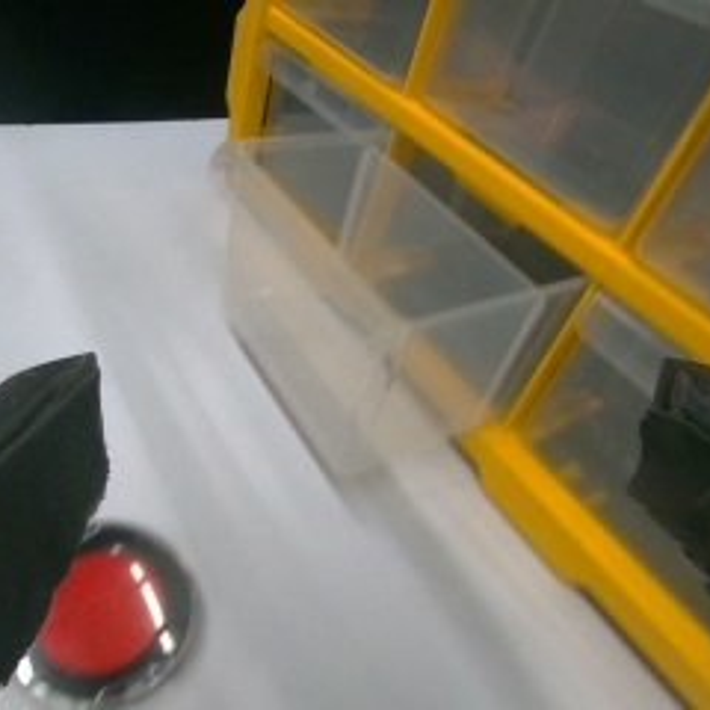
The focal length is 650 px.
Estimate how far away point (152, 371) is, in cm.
29.9
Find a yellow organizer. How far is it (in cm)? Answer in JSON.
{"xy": [696, 137], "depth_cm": 19.1}
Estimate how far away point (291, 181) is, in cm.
27.8
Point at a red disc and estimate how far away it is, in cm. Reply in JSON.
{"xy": [105, 619], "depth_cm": 20.4}
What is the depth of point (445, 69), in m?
0.271
